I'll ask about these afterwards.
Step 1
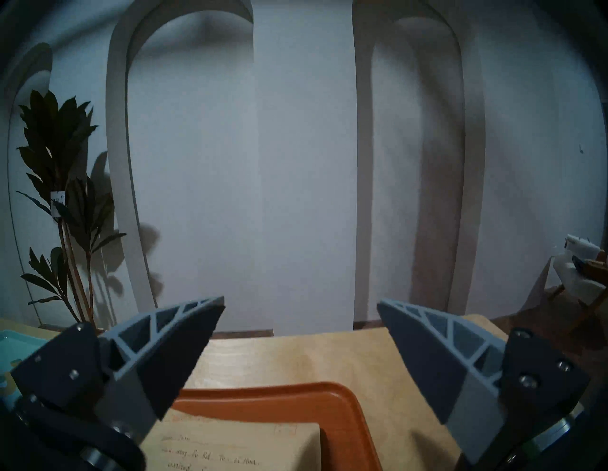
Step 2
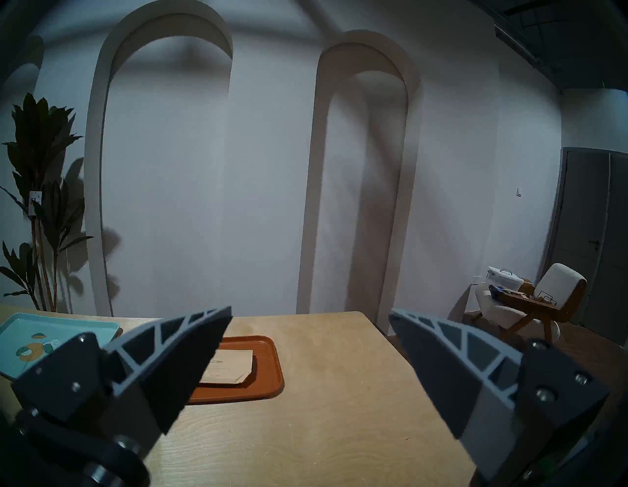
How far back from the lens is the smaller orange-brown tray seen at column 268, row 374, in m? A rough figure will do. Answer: About 0.44 m
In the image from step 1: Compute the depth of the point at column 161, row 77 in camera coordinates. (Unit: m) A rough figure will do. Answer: About 1.15 m
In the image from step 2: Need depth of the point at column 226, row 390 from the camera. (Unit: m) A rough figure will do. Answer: About 0.39 m
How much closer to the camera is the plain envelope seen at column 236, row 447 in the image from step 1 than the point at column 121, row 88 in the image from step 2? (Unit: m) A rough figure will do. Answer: 1.03 m
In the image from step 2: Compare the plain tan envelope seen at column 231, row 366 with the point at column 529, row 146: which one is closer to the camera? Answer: The plain tan envelope seen at column 231, row 366
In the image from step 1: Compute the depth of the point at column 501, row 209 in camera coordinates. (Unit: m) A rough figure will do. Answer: About 1.29 m
